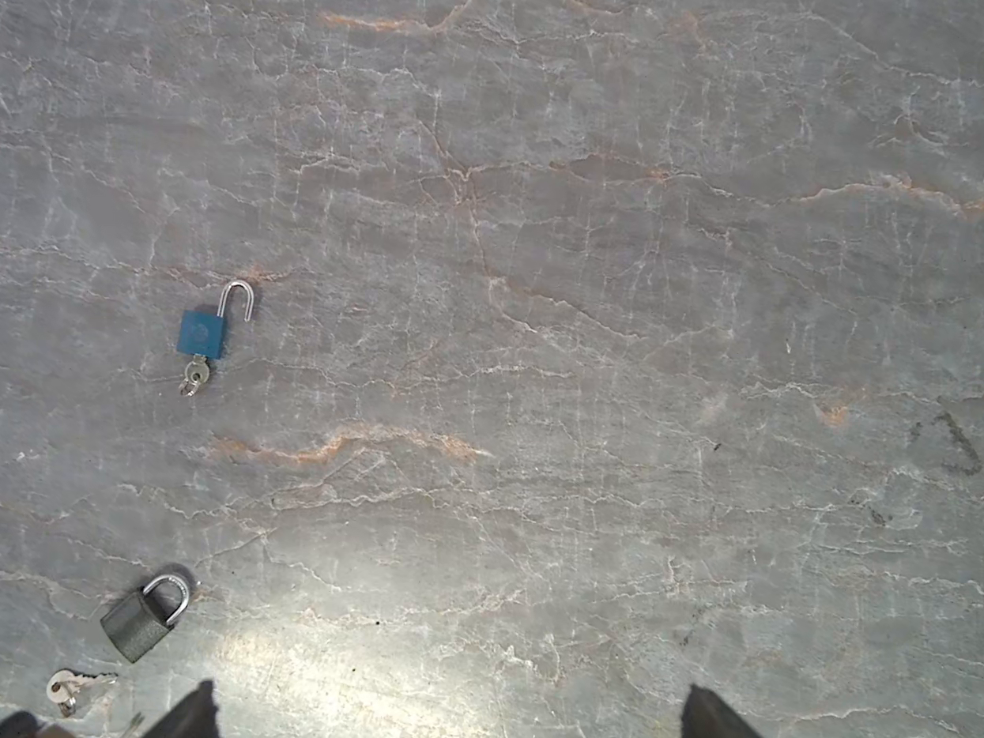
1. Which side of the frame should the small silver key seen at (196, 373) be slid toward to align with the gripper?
Right.
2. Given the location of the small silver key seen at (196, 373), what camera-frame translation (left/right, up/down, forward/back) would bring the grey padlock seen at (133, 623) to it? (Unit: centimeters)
3.0 cm right, 14.0 cm up and 1.5 cm forward.
